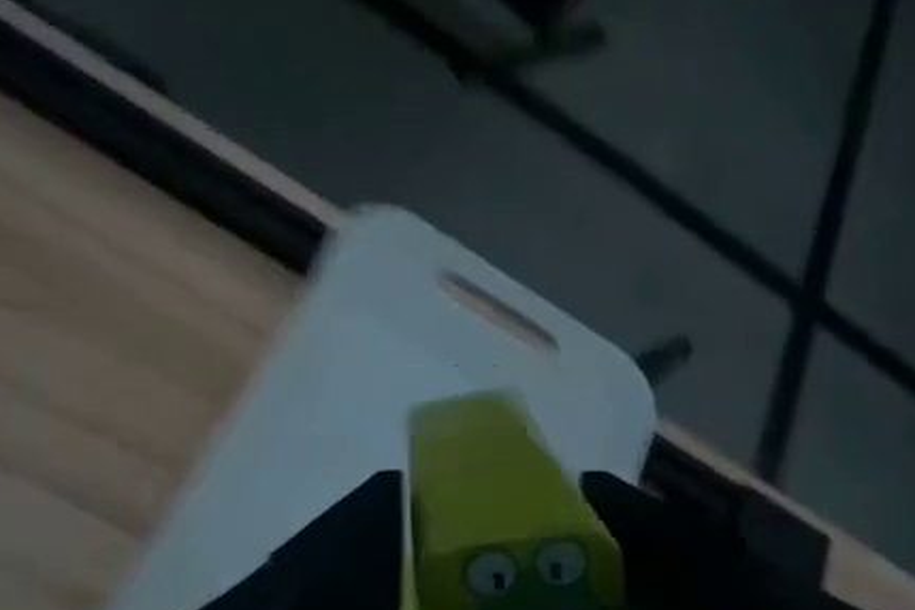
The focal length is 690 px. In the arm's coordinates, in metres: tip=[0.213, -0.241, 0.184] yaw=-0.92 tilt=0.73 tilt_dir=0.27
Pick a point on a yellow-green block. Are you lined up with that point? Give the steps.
Yellow-green block: pixel (493, 534)
Where the gripper would land if it went straight down: (496, 497)
Error right in the image: about -0.011 m
Error up in the image: about -0.008 m
Image right, in the arm's axes = (cos(yaw), sin(yaw)) = (cos(-0.92), sin(-0.92)) = (0.606, -0.796)
Image up, in the arm's axes = (-sin(yaw), cos(yaw)) = (0.796, 0.606)
Move = error right * image right + error up * image up = -0.011 * (0.606, -0.796) + (-0.008) * (0.796, 0.606) = (-0.013, 0.004) m
Target = tip + move = (0.213, -0.241) + (-0.013, 0.004) = (0.200, -0.237) m
Distance to move = sqrt((-0.013)^2 + 0.004^2) = 0.014 m
Lined up (within 0.02 m)? 0.014 < 0.02, so yes
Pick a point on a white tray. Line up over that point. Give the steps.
White tray: pixel (380, 357)
Where the gripper would land if it went straight down: (496, 497)
Error right in the image: about 0.016 m (measured in the arm's xy plane; from this camera angle, the point appears left of the landing spot)
Error up in the image: about 0.074 m
Image right, in the arm's axes = (cos(yaw), sin(yaw)) = (cos(-0.92), sin(-0.92)) = (0.606, -0.796)
Image up, in the arm's axes = (-sin(yaw), cos(yaw)) = (0.796, 0.606)
Move = error right * image right + error up * image up = 0.016 * (0.606, -0.796) + 0.074 * (0.796, 0.606) = (0.069, 0.032) m
Target = tip + move = (0.213, -0.241) + (0.069, 0.032) = (0.282, -0.209) m
Distance to move = sqrt(0.069^2 + 0.032^2) = 0.076 m
Lined up before moving (within 0.02 m)? 0.076 >= 0.02, so no
